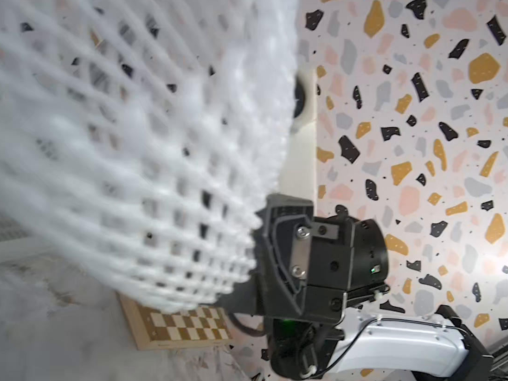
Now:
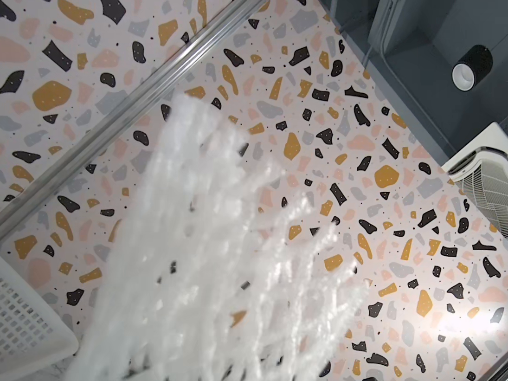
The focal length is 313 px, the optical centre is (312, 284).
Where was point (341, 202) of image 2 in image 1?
[421, 98]
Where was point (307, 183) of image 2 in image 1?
[386, 70]
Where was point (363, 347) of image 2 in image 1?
[418, 266]
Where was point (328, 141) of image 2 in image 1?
[420, 14]
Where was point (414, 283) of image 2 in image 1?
[489, 204]
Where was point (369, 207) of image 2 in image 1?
[455, 107]
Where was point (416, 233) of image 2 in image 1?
[505, 146]
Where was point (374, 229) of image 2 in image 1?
[455, 135]
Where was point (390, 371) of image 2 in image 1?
[442, 295]
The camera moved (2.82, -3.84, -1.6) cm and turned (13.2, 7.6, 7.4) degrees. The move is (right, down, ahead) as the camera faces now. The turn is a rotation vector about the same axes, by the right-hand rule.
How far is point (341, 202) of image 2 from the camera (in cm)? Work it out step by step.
Match in image 1: (421, 98)
Lens distortion: small, but non-square pixels can throw off triangulation
Depth by eye ≈ 78.8 cm
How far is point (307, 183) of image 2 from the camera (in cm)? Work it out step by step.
Match in image 1: (386, 70)
Lens distortion: small, but non-square pixels can throw off triangulation
Depth by eye ≈ 77.8 cm
